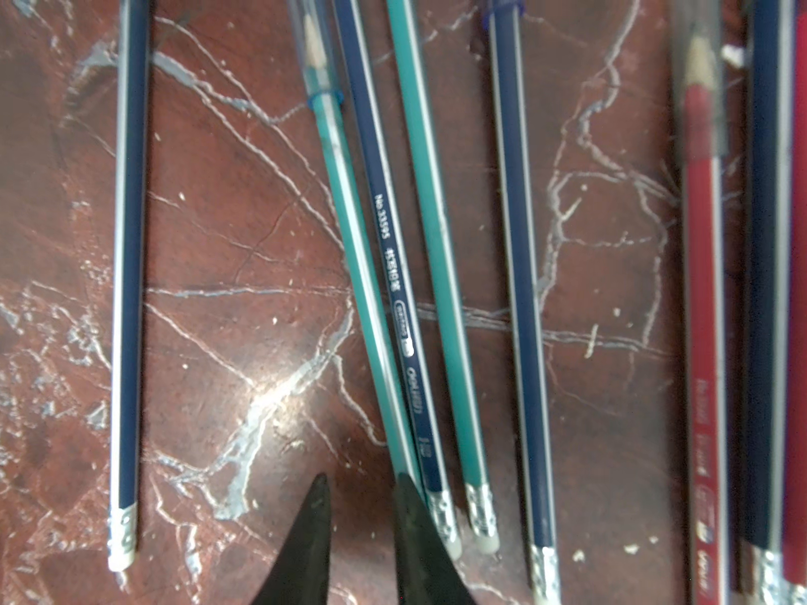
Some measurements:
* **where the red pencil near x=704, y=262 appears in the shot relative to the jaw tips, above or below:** above
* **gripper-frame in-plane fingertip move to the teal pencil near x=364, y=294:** 0.00 meters right, 0.05 meters up
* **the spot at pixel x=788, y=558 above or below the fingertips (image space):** below
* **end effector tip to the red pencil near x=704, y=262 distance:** 0.11 meters
